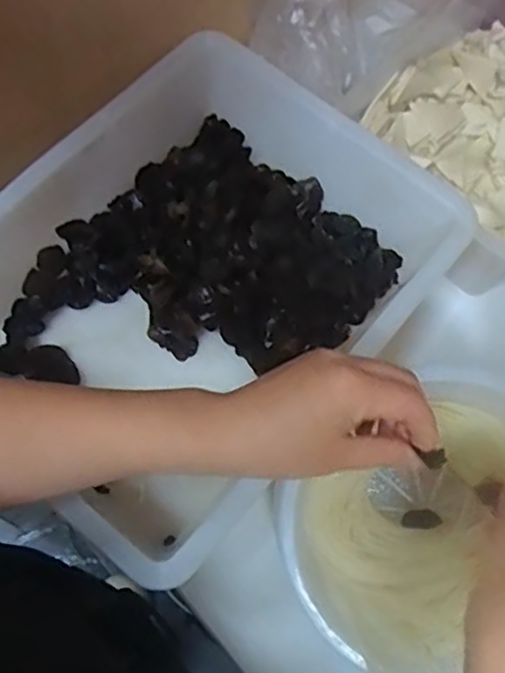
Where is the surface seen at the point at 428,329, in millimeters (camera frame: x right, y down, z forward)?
(157, -6, 616)

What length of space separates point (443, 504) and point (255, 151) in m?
0.335

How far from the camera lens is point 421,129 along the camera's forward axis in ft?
2.102

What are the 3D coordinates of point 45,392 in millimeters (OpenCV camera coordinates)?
(-103, 28, 333)

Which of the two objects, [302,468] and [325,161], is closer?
[302,468]

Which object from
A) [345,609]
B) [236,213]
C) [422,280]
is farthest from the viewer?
[236,213]

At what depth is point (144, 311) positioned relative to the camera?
1.820 ft

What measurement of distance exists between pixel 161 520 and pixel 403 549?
176 mm

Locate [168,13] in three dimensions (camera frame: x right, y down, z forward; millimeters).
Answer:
(-69, -260, 563)

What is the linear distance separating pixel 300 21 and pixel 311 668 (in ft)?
1.505

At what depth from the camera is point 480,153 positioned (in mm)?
643

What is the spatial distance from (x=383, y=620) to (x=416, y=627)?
20mm

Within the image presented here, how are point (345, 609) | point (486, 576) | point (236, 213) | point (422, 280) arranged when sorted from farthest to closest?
1. point (236, 213)
2. point (422, 280)
3. point (345, 609)
4. point (486, 576)

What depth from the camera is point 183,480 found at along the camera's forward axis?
50.2 cm

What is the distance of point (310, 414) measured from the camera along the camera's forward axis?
33.3 cm

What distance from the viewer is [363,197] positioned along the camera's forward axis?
0.576m

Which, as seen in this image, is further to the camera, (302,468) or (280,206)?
(280,206)

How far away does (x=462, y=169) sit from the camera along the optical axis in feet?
2.098

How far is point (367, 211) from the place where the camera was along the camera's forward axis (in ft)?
1.900

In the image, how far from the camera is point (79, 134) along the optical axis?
0.516m

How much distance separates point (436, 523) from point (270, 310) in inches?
8.52

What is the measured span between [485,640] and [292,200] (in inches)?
14.73

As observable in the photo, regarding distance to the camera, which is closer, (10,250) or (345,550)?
(345,550)
